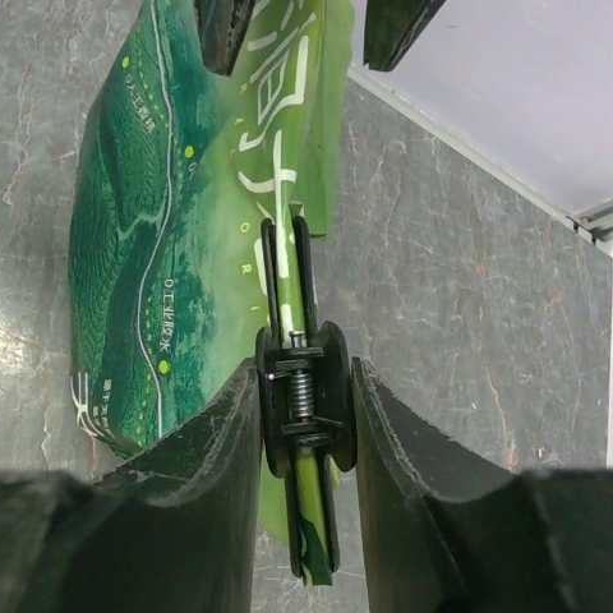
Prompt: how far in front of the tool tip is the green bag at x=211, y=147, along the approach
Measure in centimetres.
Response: roughly 9.4 centimetres

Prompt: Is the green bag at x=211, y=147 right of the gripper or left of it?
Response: left

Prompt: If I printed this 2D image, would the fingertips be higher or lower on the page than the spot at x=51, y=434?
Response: higher

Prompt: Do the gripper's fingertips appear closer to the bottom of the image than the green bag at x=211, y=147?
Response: yes

